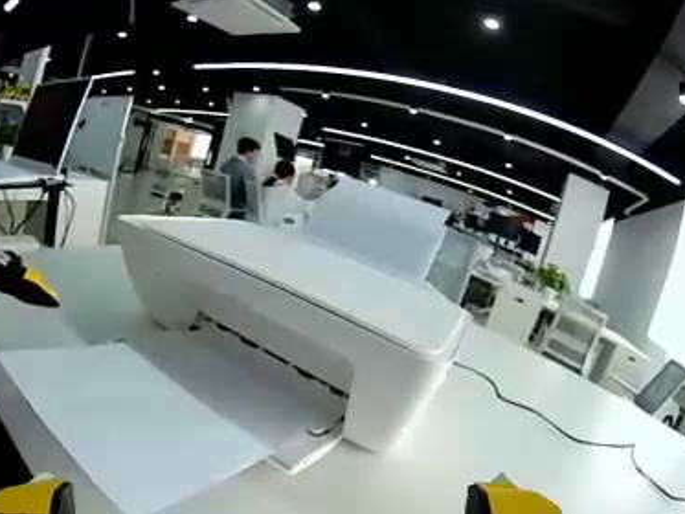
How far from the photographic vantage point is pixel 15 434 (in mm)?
191

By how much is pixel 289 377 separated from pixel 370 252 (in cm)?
33.1

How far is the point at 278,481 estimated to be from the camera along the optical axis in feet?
0.88

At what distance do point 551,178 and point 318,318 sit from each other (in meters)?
6.05

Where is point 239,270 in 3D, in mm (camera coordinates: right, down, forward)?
(-90, 11, 330)

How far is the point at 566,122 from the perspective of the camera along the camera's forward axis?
12.969 feet

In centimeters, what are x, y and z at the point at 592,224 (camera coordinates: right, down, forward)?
(361.5, -59.6, 472.2)

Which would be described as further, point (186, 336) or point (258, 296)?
point (186, 336)

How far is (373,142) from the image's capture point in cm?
561.7

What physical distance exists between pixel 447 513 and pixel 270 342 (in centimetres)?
24.6

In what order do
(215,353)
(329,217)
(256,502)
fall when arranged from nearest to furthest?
(256,502)
(215,353)
(329,217)

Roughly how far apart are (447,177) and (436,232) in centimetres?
532.2

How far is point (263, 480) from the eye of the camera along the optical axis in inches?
10.45

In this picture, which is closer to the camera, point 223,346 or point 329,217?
point 223,346

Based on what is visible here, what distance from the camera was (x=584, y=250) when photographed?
4767 mm

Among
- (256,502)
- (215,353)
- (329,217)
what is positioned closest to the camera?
(256,502)

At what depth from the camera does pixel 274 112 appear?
15.844ft

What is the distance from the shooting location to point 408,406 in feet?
0.99

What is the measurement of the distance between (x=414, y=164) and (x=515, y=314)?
3.26 meters

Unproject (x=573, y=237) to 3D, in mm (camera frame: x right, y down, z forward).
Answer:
(3331, -396, 4834)

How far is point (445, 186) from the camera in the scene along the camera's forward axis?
18.659 feet

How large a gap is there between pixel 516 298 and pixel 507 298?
3.21 inches
